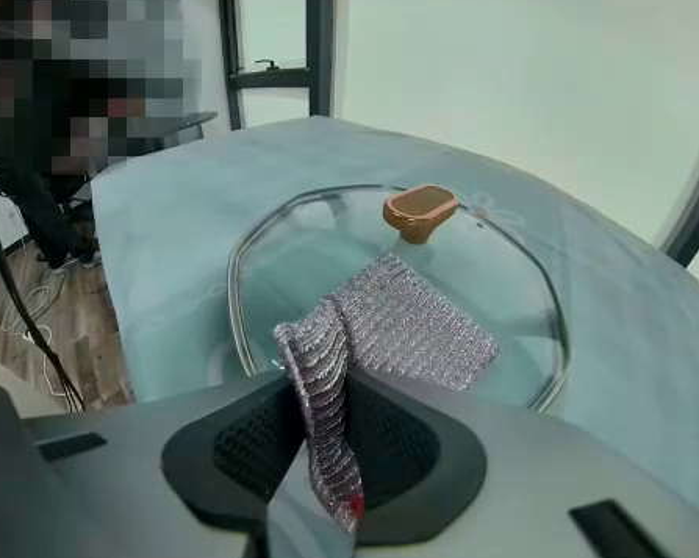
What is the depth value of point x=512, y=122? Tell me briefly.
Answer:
Looks like 66.1 cm.
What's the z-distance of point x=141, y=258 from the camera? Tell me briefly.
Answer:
Its depth is about 19.0 cm.
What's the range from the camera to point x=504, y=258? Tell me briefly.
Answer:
Maybe 24.0 cm.
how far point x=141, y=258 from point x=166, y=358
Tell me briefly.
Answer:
Around 13.0 cm, point to point.
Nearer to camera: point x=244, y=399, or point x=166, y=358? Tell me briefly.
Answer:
point x=244, y=399
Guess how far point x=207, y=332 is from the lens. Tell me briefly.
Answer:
Point x=207, y=332 sits about 15.1 cm away.
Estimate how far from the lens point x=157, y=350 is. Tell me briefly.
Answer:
I'd say 13.4 cm.
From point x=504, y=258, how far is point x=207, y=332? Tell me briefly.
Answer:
The distance is about 29.3 cm.
